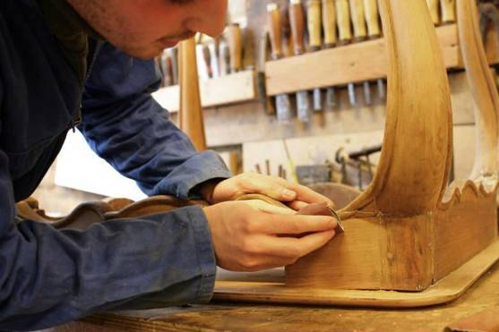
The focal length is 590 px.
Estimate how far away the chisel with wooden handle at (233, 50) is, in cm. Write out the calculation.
Opposite edges: (232, 23), (234, 72)
Real size ≈ 17.1 cm
Size in the image = sqrt((234 - 232)^2 + (72 - 23)^2) = 49 px
Distance = focal length * real size / size in the image = 590 * 17.1 / 49 = 205.9 cm
